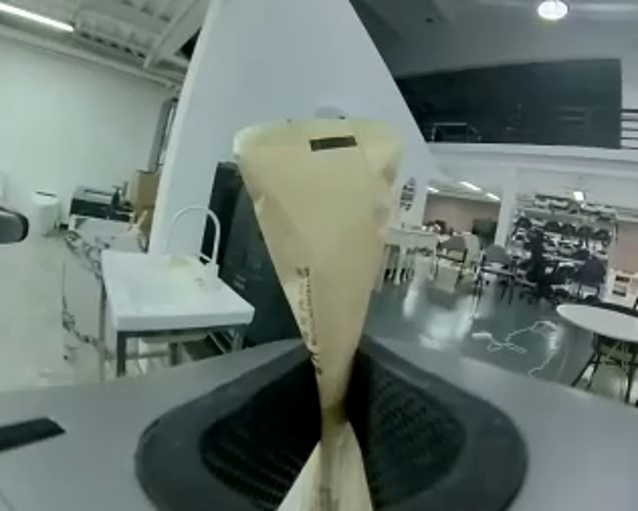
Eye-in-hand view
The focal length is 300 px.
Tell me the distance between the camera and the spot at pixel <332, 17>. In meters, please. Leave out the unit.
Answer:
2.71
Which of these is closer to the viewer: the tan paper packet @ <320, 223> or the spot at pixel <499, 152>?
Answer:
tan paper packet @ <320, 223>
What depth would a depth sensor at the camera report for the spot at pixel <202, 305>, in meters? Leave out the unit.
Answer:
1.11
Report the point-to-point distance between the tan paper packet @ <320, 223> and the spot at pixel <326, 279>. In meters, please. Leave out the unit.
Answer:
0.02
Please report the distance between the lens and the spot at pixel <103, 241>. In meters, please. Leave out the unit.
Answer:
1.61
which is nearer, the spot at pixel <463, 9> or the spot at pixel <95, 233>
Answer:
spot at pixel <95, 233>
